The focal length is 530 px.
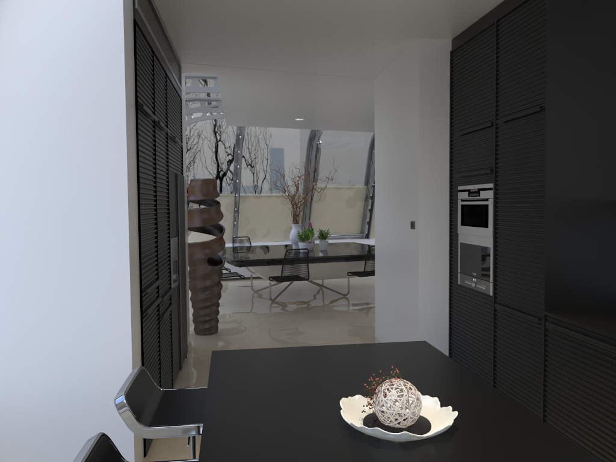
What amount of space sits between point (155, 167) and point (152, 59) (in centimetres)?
71

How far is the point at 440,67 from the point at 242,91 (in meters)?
2.79

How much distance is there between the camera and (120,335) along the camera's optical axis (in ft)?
9.16

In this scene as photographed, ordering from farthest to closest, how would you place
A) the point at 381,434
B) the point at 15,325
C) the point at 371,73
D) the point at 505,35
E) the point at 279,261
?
1. the point at 279,261
2. the point at 371,73
3. the point at 505,35
4. the point at 15,325
5. the point at 381,434

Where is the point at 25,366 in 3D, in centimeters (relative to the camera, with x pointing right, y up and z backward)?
(-145, -69, -274)

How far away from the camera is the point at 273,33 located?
434 cm

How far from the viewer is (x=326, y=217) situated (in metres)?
11.8

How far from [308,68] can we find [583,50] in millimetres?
2845

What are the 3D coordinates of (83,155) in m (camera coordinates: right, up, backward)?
(-1.15, 0.39, -2.73)

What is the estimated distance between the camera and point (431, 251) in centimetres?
459

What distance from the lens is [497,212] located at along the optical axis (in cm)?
379

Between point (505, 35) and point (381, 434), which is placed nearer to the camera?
point (381, 434)

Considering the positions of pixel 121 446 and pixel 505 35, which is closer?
pixel 121 446

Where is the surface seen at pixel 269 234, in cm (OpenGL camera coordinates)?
(-82, -7, -1147)

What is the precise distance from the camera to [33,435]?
276cm

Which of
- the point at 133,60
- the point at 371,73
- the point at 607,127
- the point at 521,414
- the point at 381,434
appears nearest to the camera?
the point at 381,434

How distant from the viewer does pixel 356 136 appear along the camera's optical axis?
1141 centimetres

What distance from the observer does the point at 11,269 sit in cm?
271

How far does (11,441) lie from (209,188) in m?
3.76

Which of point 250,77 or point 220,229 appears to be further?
point 220,229

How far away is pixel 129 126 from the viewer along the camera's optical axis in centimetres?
283

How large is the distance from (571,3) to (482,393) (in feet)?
8.21

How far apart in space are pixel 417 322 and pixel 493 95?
6.50ft
